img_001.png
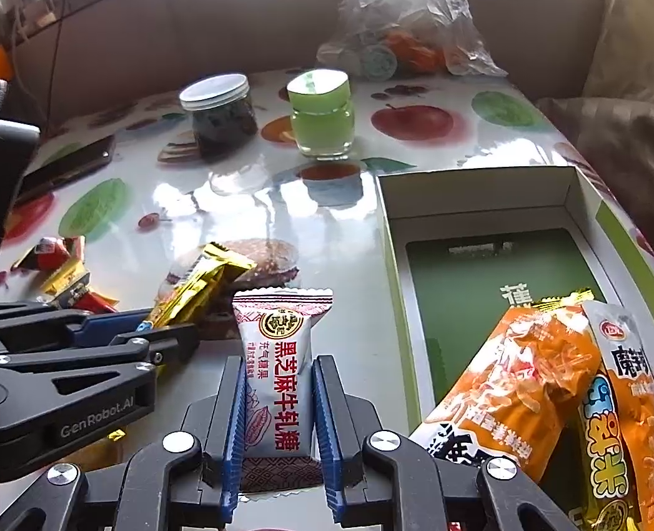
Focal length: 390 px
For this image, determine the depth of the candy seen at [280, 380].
~4.2 in

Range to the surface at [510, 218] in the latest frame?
~9.5 in

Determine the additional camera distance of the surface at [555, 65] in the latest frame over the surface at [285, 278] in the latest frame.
~11.0 in

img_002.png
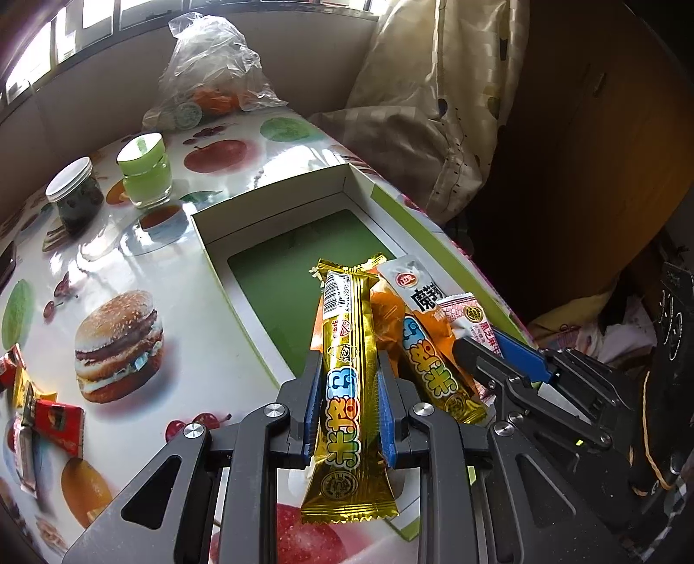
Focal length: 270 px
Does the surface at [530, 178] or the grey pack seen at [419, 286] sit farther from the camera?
the surface at [530, 178]

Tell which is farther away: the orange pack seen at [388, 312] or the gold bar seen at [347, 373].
the orange pack

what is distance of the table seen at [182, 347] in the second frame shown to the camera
~6.0 in

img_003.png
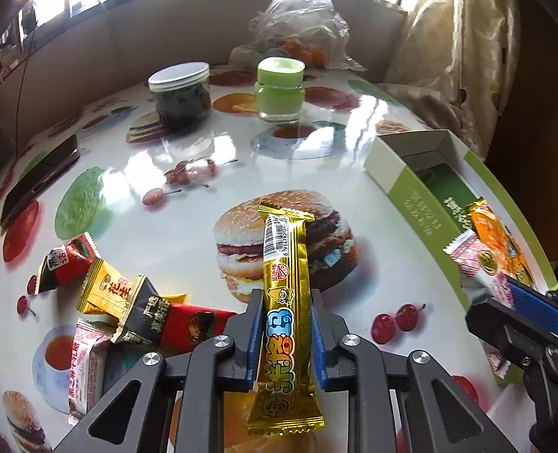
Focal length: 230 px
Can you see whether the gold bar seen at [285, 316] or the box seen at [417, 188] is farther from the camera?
the box

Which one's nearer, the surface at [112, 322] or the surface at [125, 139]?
the surface at [112, 322]

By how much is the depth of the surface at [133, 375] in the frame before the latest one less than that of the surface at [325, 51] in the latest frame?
7.3 in

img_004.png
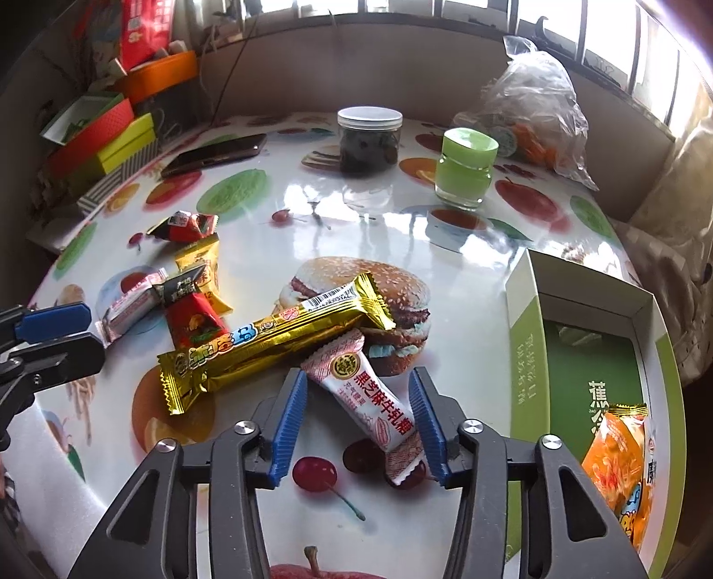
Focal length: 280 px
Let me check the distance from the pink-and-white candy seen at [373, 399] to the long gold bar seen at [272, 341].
~2.1 in

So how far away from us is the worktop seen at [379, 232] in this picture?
~8.2 in

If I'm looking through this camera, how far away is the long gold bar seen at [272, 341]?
~4.9 in

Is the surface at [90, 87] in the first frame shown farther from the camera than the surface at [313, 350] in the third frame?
yes

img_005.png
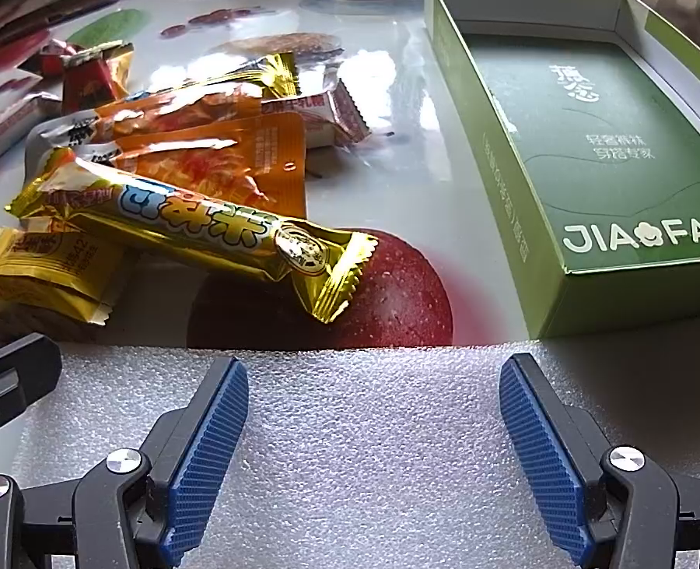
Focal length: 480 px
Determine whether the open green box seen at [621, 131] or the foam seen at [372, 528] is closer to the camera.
the foam

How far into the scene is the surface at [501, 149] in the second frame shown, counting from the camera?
~23.8 in

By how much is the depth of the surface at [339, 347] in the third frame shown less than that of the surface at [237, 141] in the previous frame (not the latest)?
10.2 in

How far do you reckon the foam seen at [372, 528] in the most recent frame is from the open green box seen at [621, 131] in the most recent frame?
~8.0 in

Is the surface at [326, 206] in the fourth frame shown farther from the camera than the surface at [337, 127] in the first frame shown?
no

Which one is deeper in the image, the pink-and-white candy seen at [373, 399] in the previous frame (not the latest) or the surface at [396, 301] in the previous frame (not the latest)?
the surface at [396, 301] in the previous frame (not the latest)

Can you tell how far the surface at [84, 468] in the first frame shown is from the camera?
~5.9 in

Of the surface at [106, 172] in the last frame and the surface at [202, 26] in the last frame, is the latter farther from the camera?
yes

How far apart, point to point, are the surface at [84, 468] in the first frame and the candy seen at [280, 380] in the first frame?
~5.5 in

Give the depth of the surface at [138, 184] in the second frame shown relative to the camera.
~7.4 in

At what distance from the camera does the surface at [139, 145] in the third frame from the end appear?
~8.2 in

